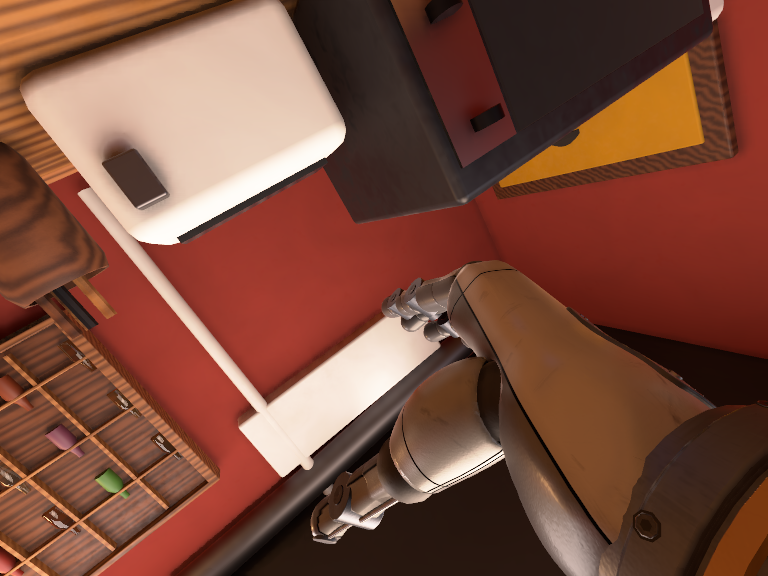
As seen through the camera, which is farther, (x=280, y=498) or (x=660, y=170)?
(x=280, y=498)

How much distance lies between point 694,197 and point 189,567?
3124 millimetres

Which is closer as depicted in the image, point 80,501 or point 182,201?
point 182,201

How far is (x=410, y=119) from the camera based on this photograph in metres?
0.474

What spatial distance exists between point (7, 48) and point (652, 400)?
571 millimetres

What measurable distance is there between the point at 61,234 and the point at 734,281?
7.356ft

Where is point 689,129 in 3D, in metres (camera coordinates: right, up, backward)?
(1.140, 0.591, -1.297)

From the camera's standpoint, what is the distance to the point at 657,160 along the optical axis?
144.7 cm

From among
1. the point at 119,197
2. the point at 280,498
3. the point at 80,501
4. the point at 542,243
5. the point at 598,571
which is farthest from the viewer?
the point at 542,243

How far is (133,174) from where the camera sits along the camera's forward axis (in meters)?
0.401

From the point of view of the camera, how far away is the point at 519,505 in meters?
1.585

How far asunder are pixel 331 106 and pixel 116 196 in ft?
0.997

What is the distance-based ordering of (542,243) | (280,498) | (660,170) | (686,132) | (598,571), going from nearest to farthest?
(598,571) < (686,132) < (660,170) < (280,498) < (542,243)

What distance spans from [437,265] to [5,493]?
8.278 ft

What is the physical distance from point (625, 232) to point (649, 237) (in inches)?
4.34

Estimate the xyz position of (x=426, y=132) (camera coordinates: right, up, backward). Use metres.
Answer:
(0.057, 0.208, -0.464)

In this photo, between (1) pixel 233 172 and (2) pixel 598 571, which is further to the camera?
(1) pixel 233 172

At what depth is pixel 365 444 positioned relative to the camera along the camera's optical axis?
221.4 centimetres

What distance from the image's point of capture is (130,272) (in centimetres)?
175.6

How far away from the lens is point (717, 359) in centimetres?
171.4

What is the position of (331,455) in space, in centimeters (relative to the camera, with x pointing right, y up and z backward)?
(-32.8, -104.5, -216.8)

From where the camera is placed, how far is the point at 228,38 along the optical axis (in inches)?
17.48

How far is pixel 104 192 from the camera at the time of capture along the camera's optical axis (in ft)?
1.359
